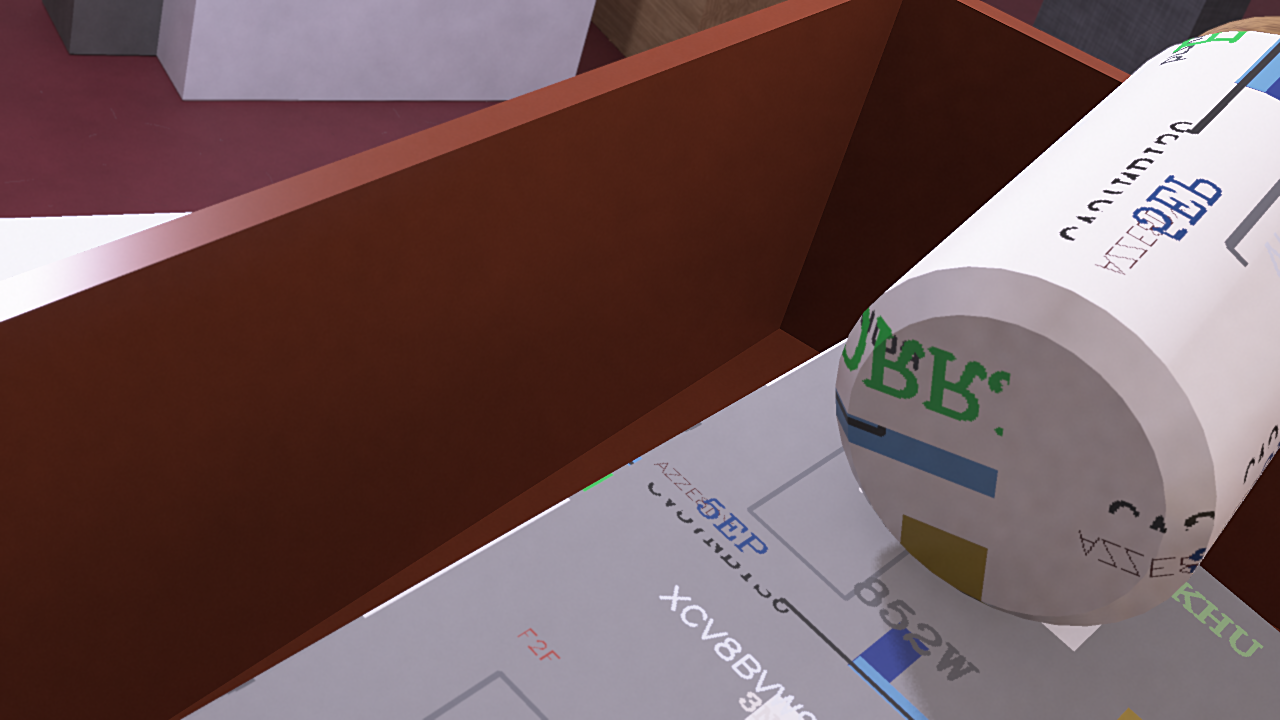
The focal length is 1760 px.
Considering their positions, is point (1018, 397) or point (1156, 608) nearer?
point (1018, 397)

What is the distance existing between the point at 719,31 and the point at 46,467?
0.645ft

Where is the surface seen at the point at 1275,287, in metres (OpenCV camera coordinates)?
(0.110, -0.013, 0.305)

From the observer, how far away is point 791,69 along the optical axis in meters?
0.441

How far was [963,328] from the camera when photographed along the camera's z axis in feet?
0.950

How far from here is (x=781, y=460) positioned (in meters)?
0.336

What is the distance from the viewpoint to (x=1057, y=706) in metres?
0.314

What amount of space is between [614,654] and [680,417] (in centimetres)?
20.3

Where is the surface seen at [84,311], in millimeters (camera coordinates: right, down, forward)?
(-83, -7, 265)

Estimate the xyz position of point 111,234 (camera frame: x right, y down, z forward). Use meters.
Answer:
(-0.147, -0.035, 0.490)

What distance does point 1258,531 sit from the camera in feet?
1.554

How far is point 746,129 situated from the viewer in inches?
17.22

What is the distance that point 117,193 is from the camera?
1.912 m

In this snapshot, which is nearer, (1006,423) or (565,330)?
(1006,423)

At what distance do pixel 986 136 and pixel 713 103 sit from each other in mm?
102

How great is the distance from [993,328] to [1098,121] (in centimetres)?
7.7

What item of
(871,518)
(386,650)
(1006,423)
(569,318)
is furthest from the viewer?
(569,318)

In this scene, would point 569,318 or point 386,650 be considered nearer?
point 386,650

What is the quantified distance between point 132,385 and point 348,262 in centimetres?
5.0

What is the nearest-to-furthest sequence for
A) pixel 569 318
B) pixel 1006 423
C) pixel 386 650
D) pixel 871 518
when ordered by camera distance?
pixel 386 650
pixel 1006 423
pixel 871 518
pixel 569 318

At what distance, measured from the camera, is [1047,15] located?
6.971 feet

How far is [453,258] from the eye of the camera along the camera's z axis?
1.146ft

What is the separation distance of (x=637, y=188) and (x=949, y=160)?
122mm
